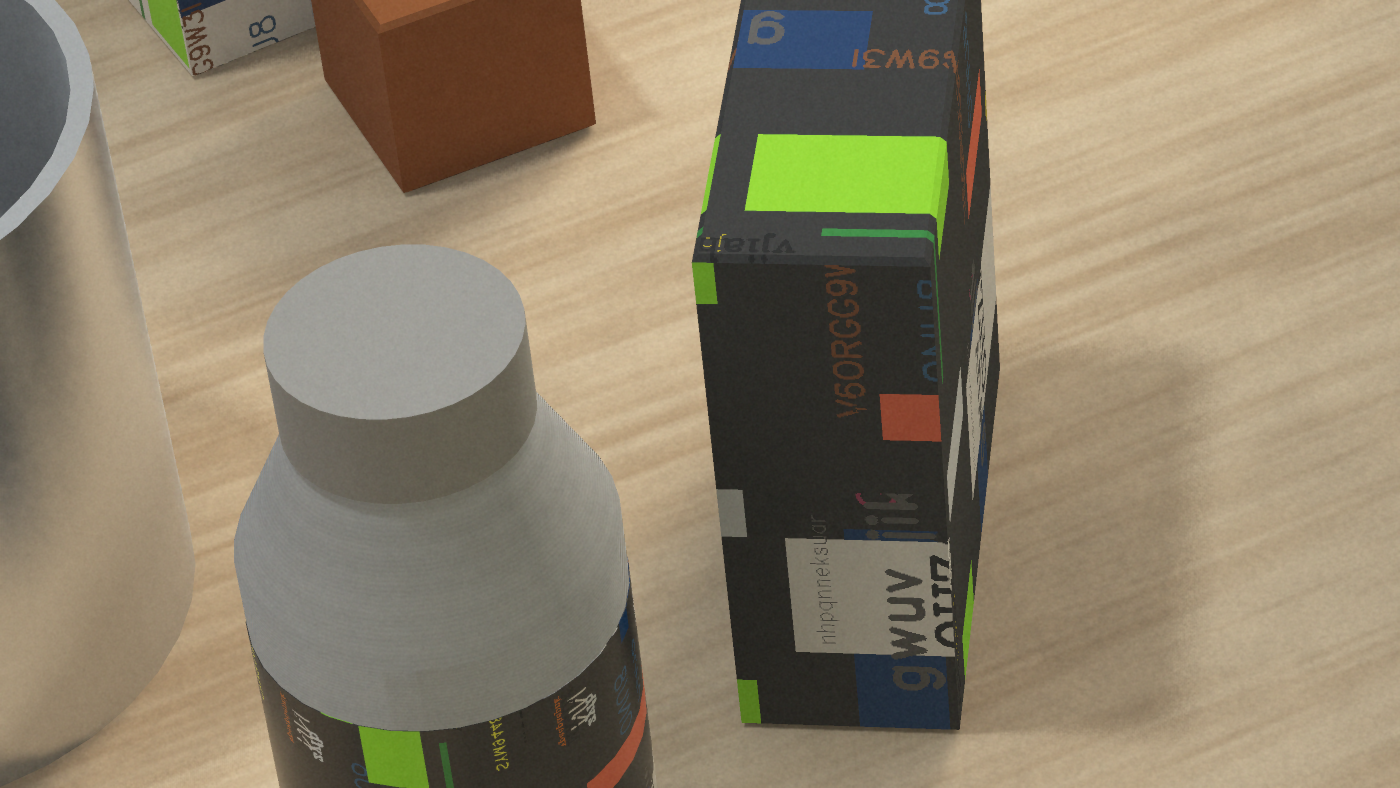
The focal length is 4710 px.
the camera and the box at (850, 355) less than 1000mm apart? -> yes
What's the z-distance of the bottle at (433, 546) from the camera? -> Around 535mm.
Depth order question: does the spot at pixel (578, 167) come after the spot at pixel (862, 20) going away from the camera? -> yes
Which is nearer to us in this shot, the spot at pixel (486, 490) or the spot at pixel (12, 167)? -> That would be the spot at pixel (486, 490).
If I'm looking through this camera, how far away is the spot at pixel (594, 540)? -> That's 547mm.
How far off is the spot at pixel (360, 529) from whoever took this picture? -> I'd say 535mm.
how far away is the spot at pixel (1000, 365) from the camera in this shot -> That's 676mm.
